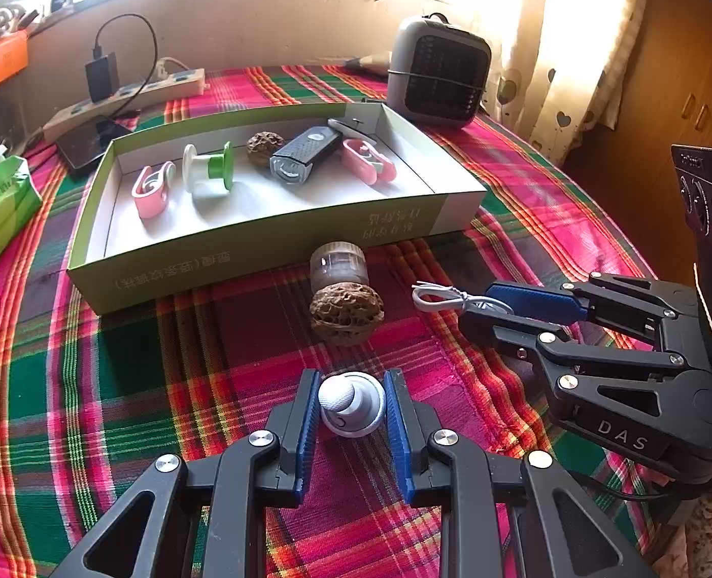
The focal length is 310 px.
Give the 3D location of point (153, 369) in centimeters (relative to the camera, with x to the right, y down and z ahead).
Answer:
(-9.1, 3.6, 11.6)

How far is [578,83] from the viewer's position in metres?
0.567

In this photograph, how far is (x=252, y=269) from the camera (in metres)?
0.151

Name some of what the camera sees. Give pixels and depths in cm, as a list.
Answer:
- green box (270, 243): 14.3 cm
- plaid tablecloth (148, 385): 11.1 cm
- grey fan heater (435, 73): 27.6 cm
- walnut (345, 311): 12.5 cm
- small jar (338, 266): 13.8 cm

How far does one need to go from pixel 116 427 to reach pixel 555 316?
8.69 inches

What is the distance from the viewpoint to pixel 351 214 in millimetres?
152

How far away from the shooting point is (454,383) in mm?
138

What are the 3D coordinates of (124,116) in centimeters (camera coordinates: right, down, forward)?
(-29.8, -22.8, 27.5)

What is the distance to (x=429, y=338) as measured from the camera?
152mm

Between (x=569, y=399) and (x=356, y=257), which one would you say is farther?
(x=356, y=257)

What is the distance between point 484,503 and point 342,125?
0.252 meters

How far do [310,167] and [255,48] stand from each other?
449mm

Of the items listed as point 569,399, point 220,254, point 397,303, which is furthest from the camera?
point 397,303

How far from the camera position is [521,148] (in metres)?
0.374

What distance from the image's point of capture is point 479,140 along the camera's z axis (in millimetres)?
345

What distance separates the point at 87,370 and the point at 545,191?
41.9 centimetres

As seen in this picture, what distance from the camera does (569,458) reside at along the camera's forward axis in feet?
0.389

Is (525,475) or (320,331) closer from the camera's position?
(525,475)
